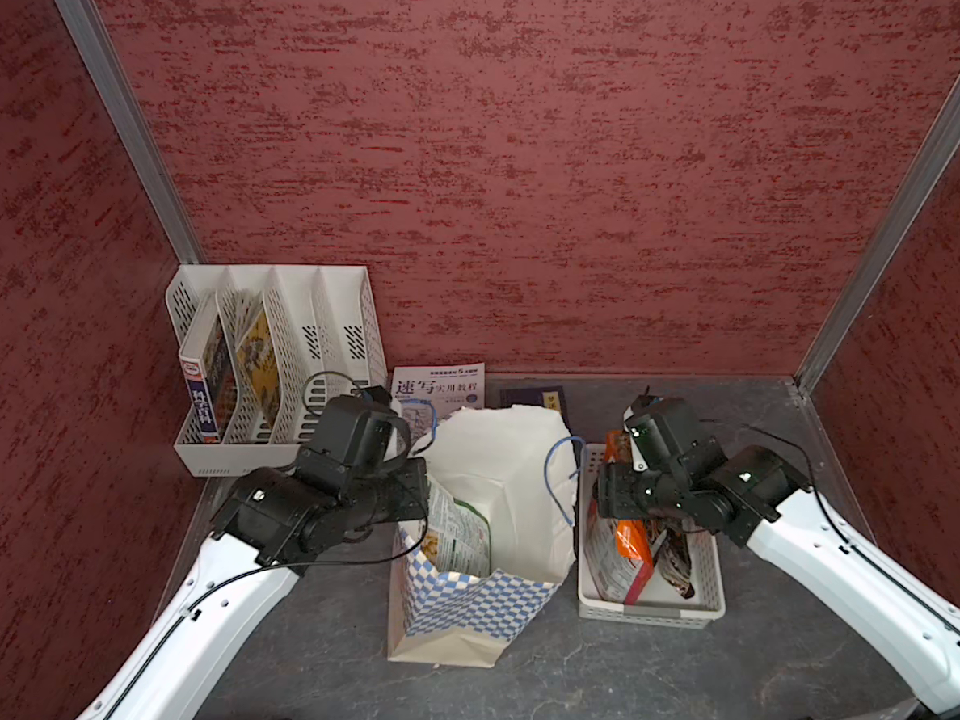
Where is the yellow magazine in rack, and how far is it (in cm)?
(256, 350), 100.5 cm
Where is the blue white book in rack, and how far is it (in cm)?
(206, 359), 94.4 cm
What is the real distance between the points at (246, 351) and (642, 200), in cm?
70.0
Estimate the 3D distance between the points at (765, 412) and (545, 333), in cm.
47.1
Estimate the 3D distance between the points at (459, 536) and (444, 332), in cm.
46.6
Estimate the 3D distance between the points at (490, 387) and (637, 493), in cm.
60.9
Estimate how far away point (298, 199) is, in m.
0.963
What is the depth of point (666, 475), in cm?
62.2
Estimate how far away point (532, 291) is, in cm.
110.8
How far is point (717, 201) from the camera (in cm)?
96.4
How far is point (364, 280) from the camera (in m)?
1.023
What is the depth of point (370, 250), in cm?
103.9
